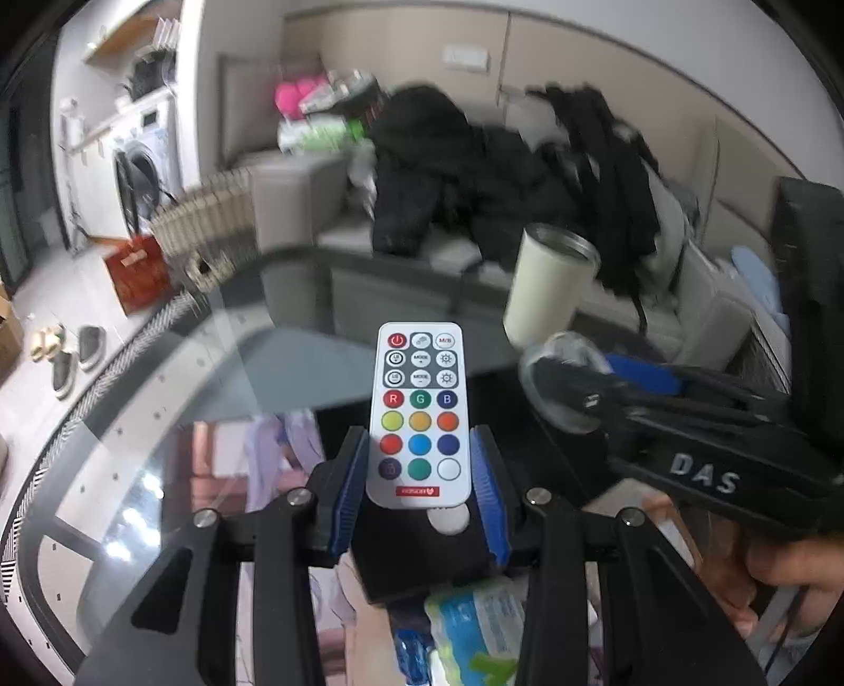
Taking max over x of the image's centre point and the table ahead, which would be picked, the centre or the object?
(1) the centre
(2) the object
1
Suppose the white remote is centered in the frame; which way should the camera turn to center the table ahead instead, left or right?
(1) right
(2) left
2
